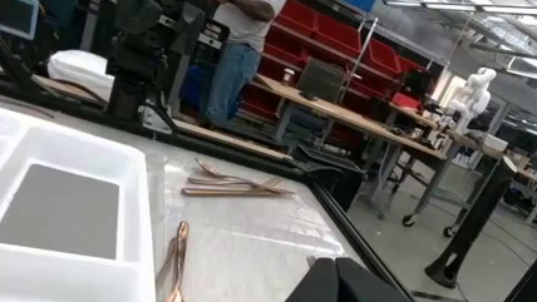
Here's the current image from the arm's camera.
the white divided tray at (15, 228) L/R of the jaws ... left
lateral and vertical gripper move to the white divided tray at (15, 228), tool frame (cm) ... left 24.8 / down 8.6
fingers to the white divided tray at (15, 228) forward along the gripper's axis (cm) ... 22.2
